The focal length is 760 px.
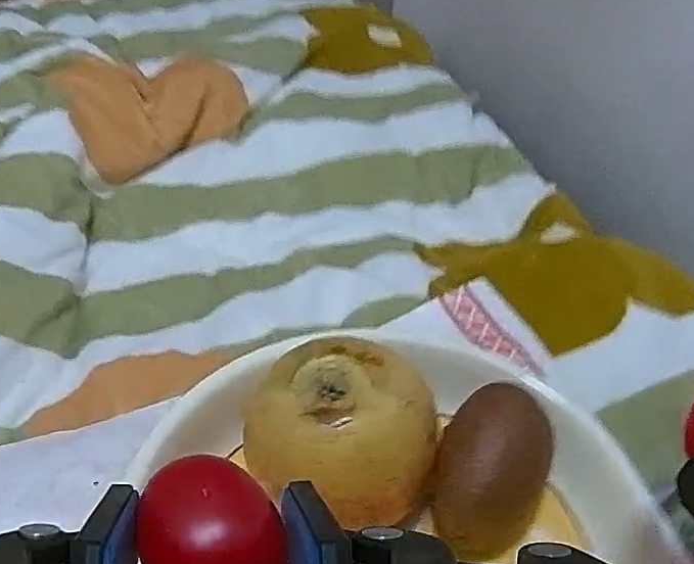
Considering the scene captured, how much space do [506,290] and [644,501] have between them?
0.306 meters

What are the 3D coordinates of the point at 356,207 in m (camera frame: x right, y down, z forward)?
(0.010, -0.072, 0.747)

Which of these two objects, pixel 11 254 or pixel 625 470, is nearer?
pixel 625 470

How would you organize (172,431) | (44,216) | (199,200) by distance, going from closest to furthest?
(172,431) → (44,216) → (199,200)

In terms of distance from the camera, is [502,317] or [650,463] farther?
[650,463]

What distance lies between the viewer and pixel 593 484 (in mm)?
293

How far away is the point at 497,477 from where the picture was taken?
26.1cm

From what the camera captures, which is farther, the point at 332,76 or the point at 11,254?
the point at 332,76

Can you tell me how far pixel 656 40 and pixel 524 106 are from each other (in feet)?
0.918

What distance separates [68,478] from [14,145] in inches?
19.21

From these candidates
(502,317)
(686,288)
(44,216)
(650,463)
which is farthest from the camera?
(44,216)

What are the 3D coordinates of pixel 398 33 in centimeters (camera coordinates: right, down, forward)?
(8.3, -36.1, 107.4)

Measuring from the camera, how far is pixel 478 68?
1151 mm

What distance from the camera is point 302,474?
0.810 ft

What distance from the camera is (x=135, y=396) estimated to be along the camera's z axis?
1.691 ft

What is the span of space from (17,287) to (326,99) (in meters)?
0.458

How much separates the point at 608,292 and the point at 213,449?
37.0 centimetres

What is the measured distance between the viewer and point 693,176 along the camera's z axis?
82.1cm

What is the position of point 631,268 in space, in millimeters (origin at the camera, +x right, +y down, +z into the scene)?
(223, -13, 568)

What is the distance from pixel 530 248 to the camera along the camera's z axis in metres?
0.604

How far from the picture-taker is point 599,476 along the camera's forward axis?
0.293m

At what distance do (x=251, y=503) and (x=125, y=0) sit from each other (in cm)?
109.8

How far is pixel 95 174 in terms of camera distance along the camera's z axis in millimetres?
713
